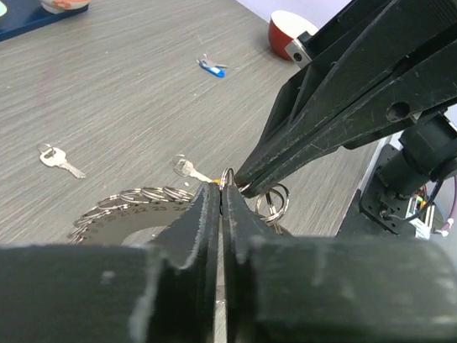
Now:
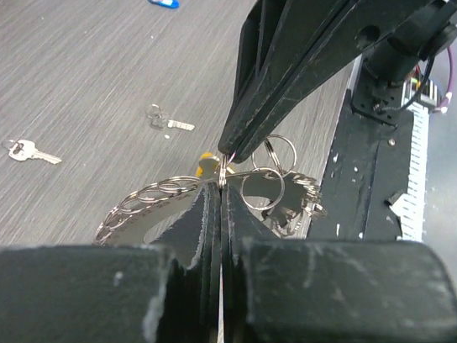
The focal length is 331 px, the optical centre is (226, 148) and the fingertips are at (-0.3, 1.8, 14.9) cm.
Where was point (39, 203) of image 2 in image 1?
[52, 210]
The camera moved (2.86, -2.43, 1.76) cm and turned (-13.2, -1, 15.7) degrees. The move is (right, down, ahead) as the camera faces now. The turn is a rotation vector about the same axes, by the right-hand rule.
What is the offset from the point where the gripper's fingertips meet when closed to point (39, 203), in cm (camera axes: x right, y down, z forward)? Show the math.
Match in image 1: (52, 210)
Lens distortion: small
Corrected for the turn = (52, 210) rotated by (13.2, 1, -15.7) degrees = (77, 176)
Disparity in x = 77 - 39 = 38 px
Pixels from centre = 77 - 226 = -149 px
Depth = (focal length * move right - pixels from centre * move ahead) / disparity = (331 * 2.86 - (-149) * 1.76) / 38 = (946.66 - (-262.24)) / 38 = 1208.9 / 38 = 31.8 cm
Right of the camera ~ -18.2 cm
Down from the camera ~ 5.3 cm
Offset = (right, down, depth) - fingertips = (-18.2, 5.3, 31.8) - (-0.3, 1.8, 14.9) = (-17.9, 3.5, 16.9) cm
Between the fingers? no
